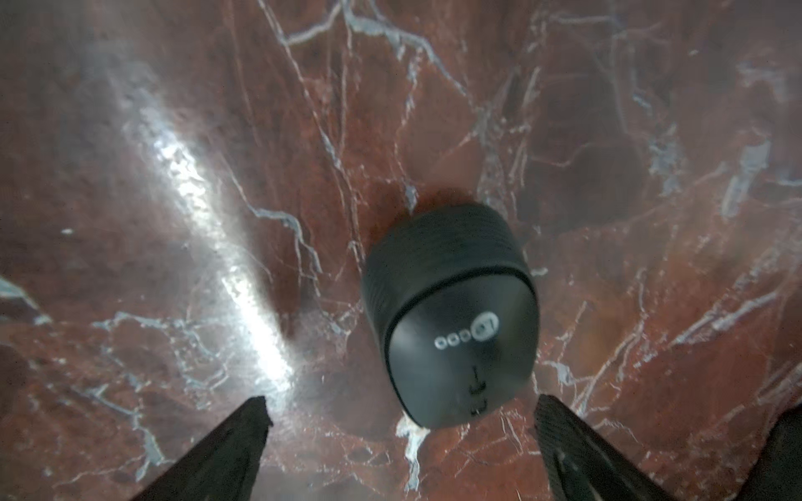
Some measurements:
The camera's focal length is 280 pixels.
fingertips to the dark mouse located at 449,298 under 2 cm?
No
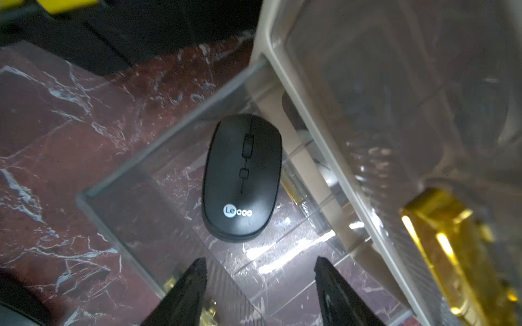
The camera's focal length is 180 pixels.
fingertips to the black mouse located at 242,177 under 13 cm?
Yes
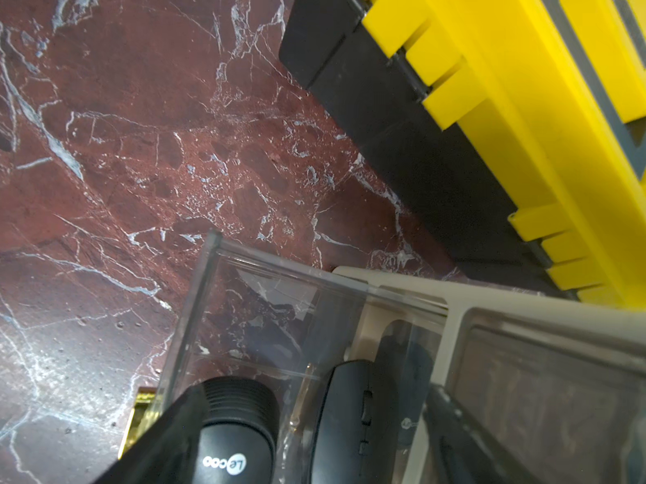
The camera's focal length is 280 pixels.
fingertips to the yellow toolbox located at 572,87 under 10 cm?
No
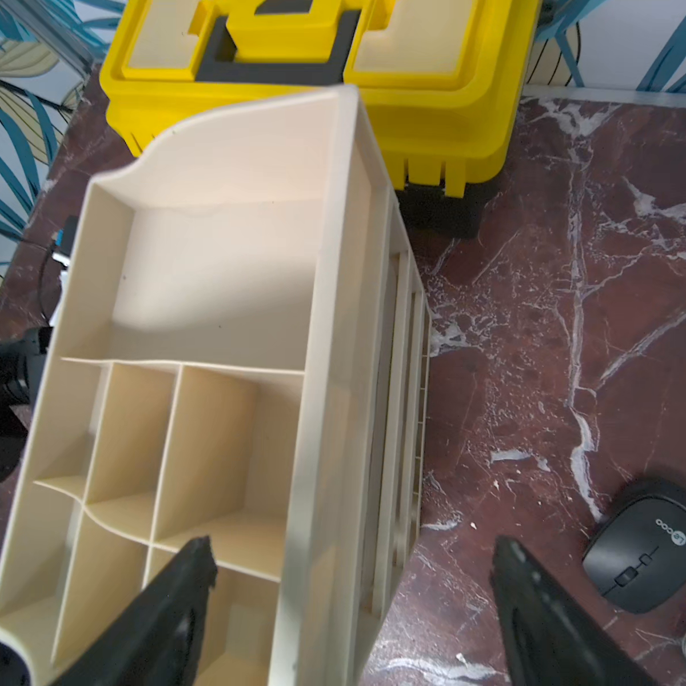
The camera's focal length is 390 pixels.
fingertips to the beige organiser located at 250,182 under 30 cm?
Yes
